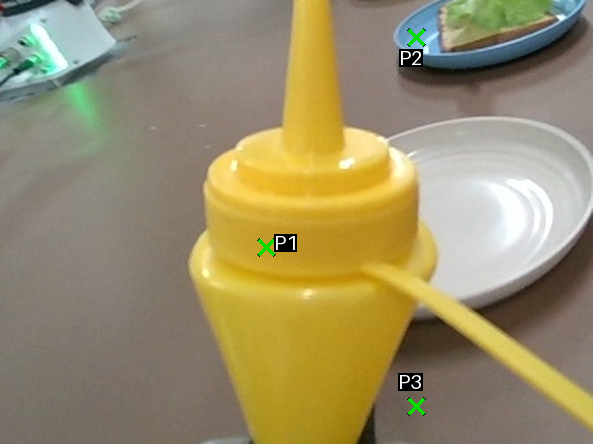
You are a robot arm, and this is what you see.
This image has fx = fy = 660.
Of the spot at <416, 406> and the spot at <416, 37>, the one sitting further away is the spot at <416, 37>.
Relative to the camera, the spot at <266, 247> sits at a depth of eleven centimetres.
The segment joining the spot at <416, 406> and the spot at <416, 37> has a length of forty-seven centimetres.
